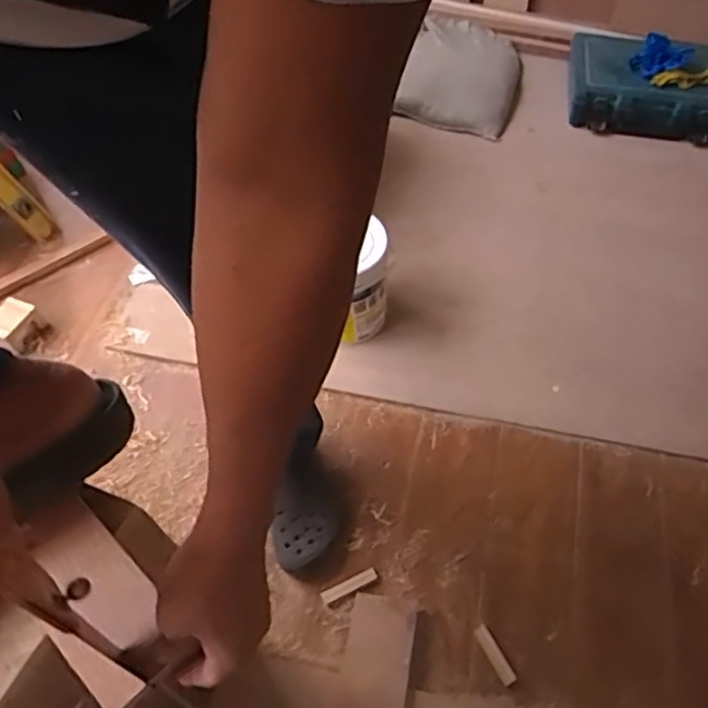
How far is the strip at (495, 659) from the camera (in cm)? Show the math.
Opposite edges: (478, 626), (513, 684)
True size ~ 10.3 cm
Apparent size = sqrt((513 - 478)**2 + (684 - 626)**2) = 68 px
Focal length ~ 630 px
Depth = focal length * true size / apparent size = 630 * 10.3 / 68 = 95.4 cm
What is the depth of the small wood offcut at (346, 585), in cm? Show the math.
Opposite edges: (322, 601), (377, 572)
True size ~ 9.7 cm
Apparent size = sqrt((377 - 322)**2 + (601 - 572)**2) = 62 px
Depth = focal length * true size / apparent size = 630 * 9.7 / 62 = 98.6 cm
